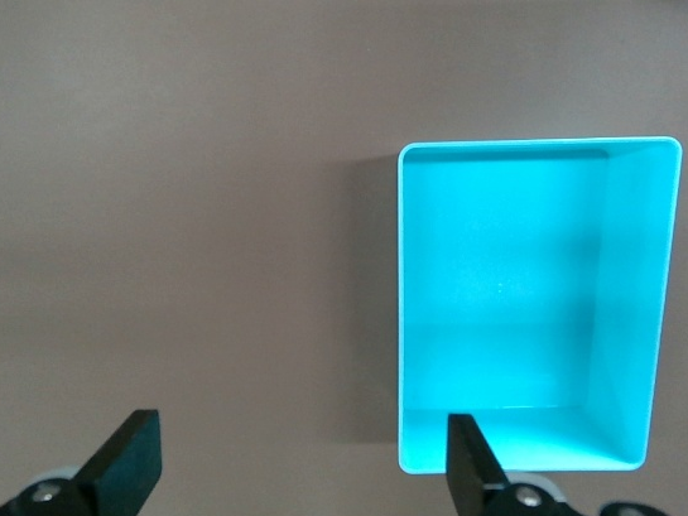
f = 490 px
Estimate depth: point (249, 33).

In this image, the depth of point (249, 33) is roughly 19.0 inches.

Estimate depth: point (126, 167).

In this image, the depth of point (126, 167) is roughly 20.3 inches.

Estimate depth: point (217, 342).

In this image, the depth of point (217, 342) is roughly 22.1 inches.

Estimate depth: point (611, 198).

In this image, the depth of point (611, 198) is roughly 20.1 inches.

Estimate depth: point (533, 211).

In this image, the depth of point (533, 211) is roughly 20.5 inches.

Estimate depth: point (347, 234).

In this image, the depth of point (347, 234) is roughly 20.9 inches.

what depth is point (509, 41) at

The camera's distance to point (509, 41) comes out to 19.0 inches.

